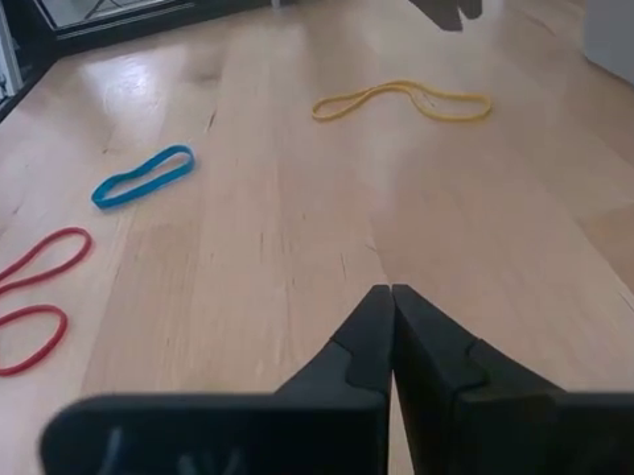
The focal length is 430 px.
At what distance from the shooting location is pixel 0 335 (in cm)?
23.0

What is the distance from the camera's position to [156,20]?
583mm

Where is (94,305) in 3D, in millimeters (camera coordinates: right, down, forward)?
(-114, 35, 229)

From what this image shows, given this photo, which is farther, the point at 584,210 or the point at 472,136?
the point at 472,136

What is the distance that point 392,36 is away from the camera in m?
0.408

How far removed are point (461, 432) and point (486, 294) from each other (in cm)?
12.8

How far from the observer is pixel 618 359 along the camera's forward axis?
0.143 meters

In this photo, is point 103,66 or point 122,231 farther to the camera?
point 103,66

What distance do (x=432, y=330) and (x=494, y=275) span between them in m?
0.121

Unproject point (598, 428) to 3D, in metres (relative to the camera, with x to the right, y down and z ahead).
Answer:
(0.023, 0.015, 0.032)

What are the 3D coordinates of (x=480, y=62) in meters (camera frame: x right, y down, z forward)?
(0.130, -0.139, 0.329)

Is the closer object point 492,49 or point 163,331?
point 163,331

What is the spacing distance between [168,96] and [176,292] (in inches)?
10.28

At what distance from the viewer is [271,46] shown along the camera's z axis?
1.500ft

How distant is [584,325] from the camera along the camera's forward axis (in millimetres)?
156

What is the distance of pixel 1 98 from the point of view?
1.652 feet

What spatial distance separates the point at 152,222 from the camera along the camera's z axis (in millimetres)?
272

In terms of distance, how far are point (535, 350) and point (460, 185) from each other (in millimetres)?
105

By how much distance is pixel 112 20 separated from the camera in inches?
23.57

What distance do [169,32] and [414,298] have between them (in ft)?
1.989

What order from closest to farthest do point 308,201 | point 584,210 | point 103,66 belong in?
point 584,210 < point 308,201 < point 103,66

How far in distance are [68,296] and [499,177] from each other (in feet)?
0.796

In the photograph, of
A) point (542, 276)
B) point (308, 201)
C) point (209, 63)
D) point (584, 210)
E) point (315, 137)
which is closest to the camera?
point (542, 276)
